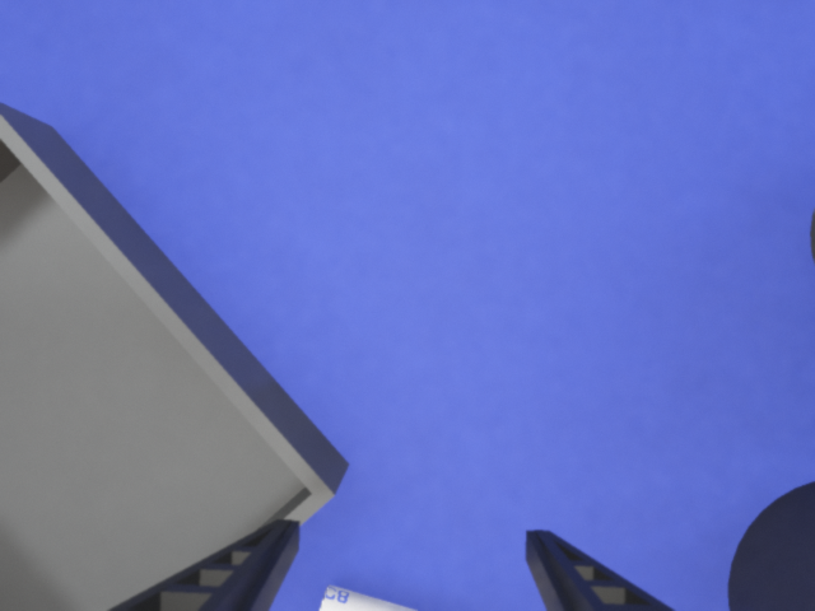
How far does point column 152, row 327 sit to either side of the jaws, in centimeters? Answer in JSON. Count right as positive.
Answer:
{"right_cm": -7.4}
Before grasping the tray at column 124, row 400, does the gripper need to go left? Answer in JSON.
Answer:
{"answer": true}
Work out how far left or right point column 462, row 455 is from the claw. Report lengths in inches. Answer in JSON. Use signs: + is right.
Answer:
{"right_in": 0.5}
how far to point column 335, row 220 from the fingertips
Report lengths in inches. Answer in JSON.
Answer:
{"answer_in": 3.4}
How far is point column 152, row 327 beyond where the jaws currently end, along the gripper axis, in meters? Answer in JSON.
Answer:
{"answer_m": 0.040}
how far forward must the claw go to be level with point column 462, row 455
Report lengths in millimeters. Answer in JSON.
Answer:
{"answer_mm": 42}
